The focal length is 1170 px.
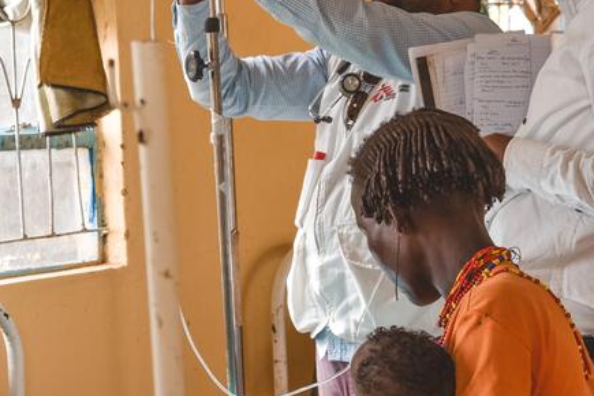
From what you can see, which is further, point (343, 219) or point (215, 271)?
point (215, 271)

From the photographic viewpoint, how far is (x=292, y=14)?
7.57 ft

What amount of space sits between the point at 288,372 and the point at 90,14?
1.54m

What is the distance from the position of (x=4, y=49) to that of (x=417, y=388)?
240 cm

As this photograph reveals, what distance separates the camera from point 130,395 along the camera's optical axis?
3.76 meters

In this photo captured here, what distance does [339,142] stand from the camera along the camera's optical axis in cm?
254

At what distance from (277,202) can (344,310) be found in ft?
5.74

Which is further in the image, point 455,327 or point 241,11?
point 241,11

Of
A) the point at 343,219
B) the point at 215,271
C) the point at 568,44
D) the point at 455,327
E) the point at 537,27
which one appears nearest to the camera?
the point at 455,327

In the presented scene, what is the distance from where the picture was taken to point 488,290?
1523 mm

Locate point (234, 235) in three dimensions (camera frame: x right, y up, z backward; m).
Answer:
(-0.15, -0.09, -2.72)

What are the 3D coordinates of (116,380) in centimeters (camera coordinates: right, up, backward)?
(-58, -58, -373)

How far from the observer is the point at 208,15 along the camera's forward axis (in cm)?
263

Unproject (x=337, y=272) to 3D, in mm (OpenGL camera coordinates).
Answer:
(83, -154, -2450)

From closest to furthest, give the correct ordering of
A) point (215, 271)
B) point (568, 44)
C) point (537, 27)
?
1. point (568, 44)
2. point (215, 271)
3. point (537, 27)

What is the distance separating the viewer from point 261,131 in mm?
4116

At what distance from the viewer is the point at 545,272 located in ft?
6.65

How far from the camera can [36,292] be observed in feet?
11.5

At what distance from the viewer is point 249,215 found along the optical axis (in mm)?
4087

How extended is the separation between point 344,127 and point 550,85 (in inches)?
23.9

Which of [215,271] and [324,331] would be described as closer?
[324,331]

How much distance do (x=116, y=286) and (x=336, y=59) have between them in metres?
1.29

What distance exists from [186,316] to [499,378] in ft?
8.43
